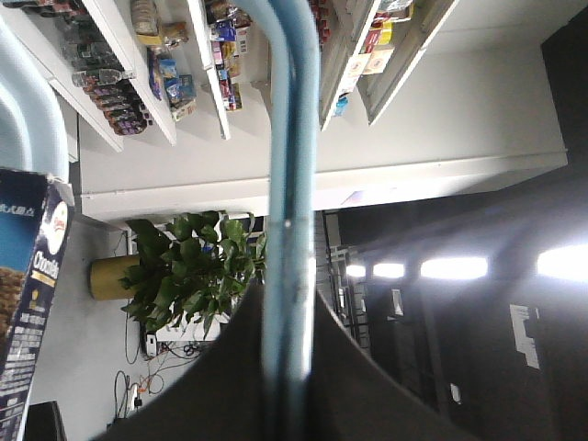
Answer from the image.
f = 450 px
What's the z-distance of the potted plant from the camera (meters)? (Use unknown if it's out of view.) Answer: 2.85
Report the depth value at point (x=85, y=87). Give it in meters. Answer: 1.97
